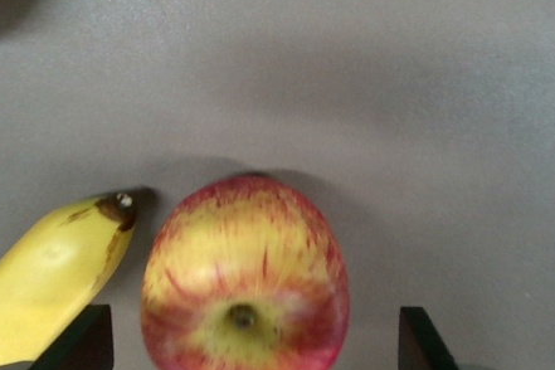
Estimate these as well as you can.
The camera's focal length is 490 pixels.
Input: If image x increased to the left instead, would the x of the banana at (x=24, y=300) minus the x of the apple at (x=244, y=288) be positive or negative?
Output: positive
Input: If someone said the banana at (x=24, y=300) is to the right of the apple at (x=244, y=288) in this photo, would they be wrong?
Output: yes
